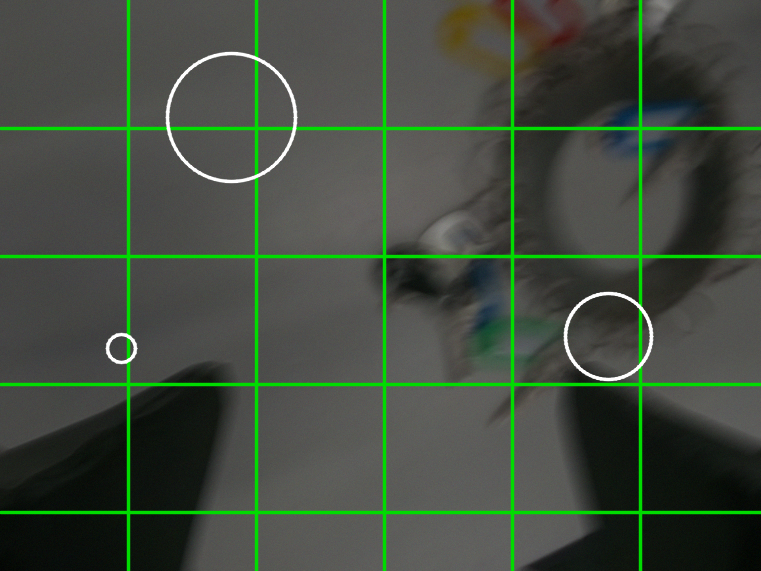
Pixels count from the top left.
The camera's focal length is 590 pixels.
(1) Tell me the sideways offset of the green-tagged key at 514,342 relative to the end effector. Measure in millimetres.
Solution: right by 58
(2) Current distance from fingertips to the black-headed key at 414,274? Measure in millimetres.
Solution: 126
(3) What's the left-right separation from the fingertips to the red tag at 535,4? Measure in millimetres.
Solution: right by 64
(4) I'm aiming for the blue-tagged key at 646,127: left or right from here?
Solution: right
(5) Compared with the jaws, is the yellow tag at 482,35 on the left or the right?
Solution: right
